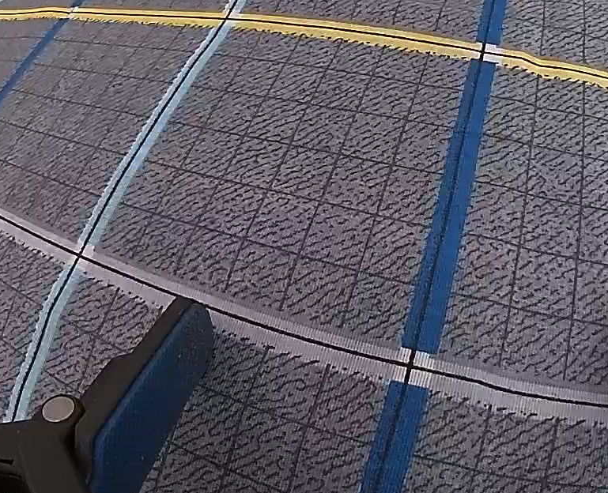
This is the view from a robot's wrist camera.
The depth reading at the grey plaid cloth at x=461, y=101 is 14.1 centimetres.
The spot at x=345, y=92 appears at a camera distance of 15.2 centimetres.
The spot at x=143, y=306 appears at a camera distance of 13.2 centimetres.
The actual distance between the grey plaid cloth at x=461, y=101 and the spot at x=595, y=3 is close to 8.5 centimetres.
